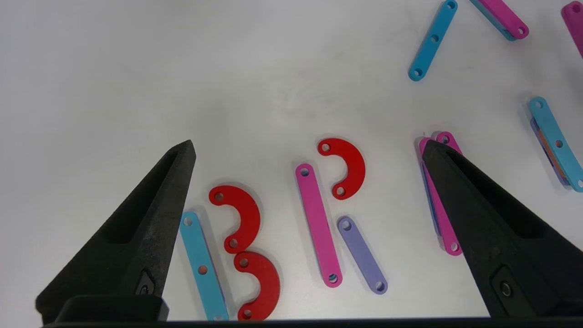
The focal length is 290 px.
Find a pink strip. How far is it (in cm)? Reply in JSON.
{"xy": [314, 211], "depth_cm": 31.1}
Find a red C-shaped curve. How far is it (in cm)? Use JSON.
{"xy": [225, 195], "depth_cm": 30.8}
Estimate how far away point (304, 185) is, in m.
0.31
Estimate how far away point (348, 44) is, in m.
0.35
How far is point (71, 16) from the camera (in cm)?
33.7
